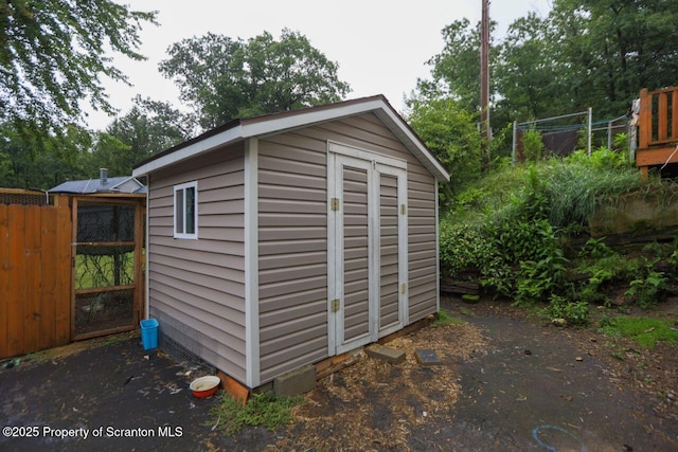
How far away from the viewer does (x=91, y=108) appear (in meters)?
6.40

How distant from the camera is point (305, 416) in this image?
8.32 ft

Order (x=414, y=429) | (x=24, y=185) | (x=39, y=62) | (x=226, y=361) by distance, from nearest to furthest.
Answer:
1. (x=414, y=429)
2. (x=226, y=361)
3. (x=39, y=62)
4. (x=24, y=185)

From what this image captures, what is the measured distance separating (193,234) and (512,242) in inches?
213

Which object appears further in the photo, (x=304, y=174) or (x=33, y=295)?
(x=33, y=295)

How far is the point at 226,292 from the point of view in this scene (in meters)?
2.93

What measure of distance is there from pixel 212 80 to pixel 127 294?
21.7 m

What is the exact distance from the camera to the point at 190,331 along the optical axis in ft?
11.4

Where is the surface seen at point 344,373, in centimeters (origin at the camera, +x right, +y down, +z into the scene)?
(6, 158, 328)

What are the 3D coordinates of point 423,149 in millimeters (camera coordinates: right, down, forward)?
(1206, -1093, 4375)

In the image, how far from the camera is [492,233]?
6.07 metres

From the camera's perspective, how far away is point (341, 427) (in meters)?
2.41

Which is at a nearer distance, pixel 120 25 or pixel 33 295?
pixel 33 295

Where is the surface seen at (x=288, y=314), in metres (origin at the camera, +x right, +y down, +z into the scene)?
(-0.48, 0.84, 2.90)

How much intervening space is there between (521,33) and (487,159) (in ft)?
47.7

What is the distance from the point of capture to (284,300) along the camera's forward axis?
9.41 ft

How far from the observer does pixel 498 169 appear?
9.01 meters

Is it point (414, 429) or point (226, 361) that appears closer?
point (414, 429)

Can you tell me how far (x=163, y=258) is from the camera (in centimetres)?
414

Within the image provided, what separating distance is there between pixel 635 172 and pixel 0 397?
8.99m

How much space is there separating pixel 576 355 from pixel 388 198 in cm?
289

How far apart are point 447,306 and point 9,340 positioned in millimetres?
6332

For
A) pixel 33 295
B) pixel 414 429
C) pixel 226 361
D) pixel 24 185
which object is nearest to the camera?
pixel 414 429
